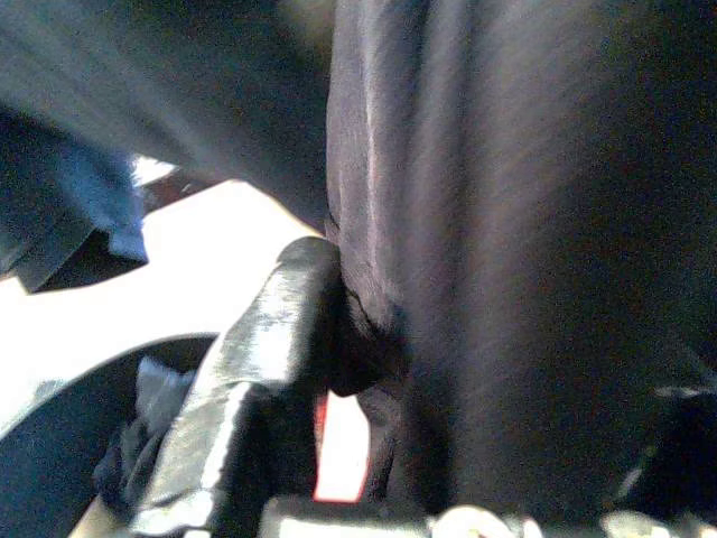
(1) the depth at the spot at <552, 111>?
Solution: Around 2.2 inches.
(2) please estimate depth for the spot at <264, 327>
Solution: Close to 2.5 inches.
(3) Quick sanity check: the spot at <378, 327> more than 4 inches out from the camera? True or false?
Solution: False.
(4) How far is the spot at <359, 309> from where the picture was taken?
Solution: Depth: 3.0 inches.
